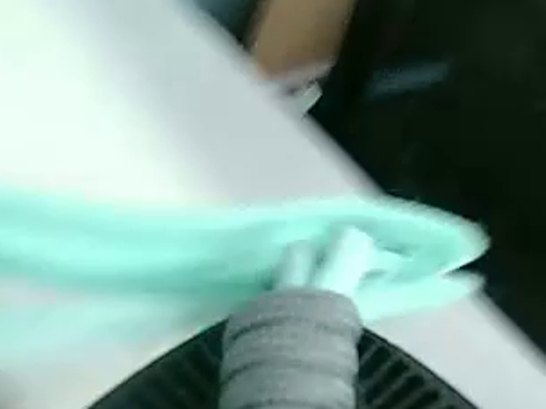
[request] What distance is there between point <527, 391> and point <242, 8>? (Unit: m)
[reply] Around 0.889m.
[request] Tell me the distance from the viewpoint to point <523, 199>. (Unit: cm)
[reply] 52.5cm from the camera.
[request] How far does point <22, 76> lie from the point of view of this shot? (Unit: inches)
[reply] 17.8in or so.
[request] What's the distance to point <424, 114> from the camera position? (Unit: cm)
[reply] 58.0cm, roughly.
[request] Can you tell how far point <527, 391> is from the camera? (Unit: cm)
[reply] The camera is 45.8cm from point <527, 391>.
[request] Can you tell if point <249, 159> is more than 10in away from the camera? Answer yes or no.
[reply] Yes.
